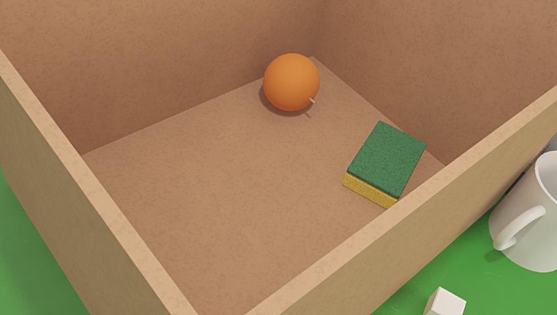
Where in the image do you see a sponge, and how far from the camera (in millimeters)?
[383,165], 517 millimeters

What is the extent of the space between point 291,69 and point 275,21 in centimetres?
6.4

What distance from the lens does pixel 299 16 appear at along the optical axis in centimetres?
58.4

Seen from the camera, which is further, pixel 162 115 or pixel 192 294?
pixel 162 115

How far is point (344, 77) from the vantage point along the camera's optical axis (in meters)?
0.633

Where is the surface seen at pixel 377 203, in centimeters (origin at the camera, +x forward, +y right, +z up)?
(51.3, 10.2, -4.7)

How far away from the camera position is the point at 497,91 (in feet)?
1.575

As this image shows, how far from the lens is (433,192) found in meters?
0.247

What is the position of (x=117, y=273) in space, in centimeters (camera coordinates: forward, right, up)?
(23.3, -7.5, -5.5)

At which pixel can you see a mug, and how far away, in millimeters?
[540, 208], 445 millimeters

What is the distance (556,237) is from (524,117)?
0.214 m

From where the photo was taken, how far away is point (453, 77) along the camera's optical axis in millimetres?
511

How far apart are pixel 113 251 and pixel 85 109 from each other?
0.899 feet

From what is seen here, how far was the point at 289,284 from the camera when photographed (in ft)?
0.661

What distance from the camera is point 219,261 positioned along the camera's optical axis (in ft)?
1.455

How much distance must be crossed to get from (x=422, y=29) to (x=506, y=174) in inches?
7.15

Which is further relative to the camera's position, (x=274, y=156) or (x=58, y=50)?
(x=274, y=156)

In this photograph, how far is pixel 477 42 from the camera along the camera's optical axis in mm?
475

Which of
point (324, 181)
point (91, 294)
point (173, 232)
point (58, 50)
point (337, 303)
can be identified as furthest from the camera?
point (324, 181)
